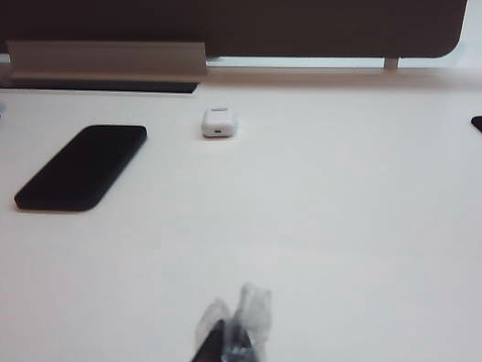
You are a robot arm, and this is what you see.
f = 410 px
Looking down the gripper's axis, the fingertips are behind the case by 15.7 inches.
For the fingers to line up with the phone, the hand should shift 7.6 inches left.
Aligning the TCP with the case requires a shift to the left.
